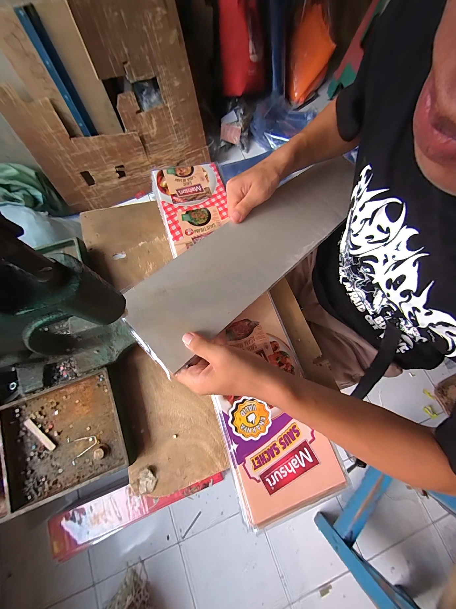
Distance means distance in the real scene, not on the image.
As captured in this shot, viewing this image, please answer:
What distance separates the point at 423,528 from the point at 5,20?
8.290 feet

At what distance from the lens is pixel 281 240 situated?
0.368 m

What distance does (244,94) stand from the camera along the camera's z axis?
1392 mm

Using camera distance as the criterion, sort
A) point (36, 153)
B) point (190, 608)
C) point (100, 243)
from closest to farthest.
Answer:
point (100, 243), point (190, 608), point (36, 153)

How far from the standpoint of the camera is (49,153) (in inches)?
39.51

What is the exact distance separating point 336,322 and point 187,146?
1.309m

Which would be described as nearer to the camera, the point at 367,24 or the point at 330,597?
the point at 330,597

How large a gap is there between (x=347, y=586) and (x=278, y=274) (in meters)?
1.330

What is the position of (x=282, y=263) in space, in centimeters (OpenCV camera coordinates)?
(8.7, -6.6, 34.7)

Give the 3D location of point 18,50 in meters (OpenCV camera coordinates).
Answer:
(-0.776, -0.938, 0.808)

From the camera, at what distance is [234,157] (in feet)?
4.679

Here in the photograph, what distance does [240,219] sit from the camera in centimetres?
35.5

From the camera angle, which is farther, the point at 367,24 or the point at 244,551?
the point at 367,24

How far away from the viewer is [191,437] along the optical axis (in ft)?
1.018

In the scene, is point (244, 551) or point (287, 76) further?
point (287, 76)

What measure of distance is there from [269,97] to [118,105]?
3.539ft

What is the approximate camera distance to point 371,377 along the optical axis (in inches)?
17.72

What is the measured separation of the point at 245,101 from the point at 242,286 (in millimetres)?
1695

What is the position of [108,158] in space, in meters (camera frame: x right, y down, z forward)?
(-0.613, -0.748, 1.119)

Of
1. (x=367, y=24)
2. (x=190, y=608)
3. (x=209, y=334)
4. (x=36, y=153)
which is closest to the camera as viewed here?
(x=209, y=334)

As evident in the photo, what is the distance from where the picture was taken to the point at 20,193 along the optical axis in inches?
40.32

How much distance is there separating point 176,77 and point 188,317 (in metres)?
1.369

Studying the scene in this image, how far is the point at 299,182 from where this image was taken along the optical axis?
43.4 cm
